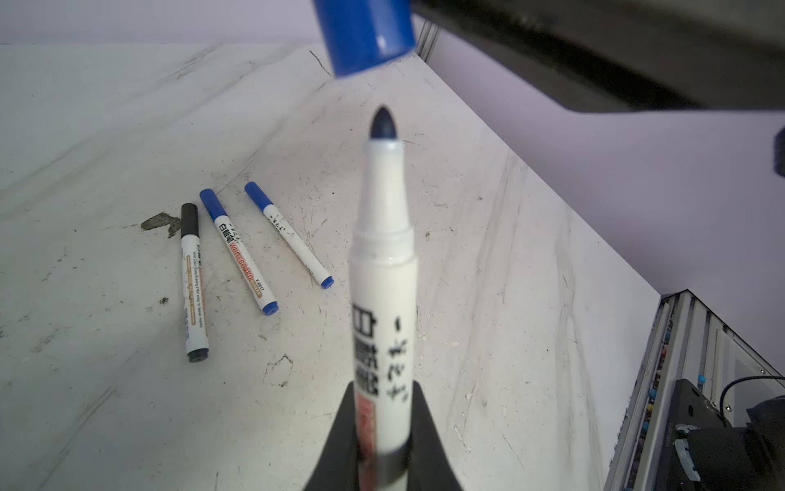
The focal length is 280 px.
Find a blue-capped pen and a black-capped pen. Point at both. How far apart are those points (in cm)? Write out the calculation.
Blue-capped pen: at (238, 251), depth ~ 25.4 cm
Black-capped pen: at (194, 280), depth ~ 23.0 cm
Offset across the image ~ 3.2 cm
Depth offset = 25.4 - 23.0 = 2.4 cm
Straight-line distance = sqrt(offset across the image**2 + depth offset**2) = sqrt(3.2**2 + 2.4**2) = 4.0 cm
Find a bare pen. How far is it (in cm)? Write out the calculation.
Pixel: (385, 296)
Opposite edges: (350, 298), (416, 298)
Size in the image = 416 - 350 = 66 px
Physical size ~ 1.3 cm
Depth = focal length * physical size / size in the image = 280 * 1.3 / 66 = 5.5 cm
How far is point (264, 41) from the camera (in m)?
0.46
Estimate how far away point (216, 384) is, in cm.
21.0
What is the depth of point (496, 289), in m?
0.35
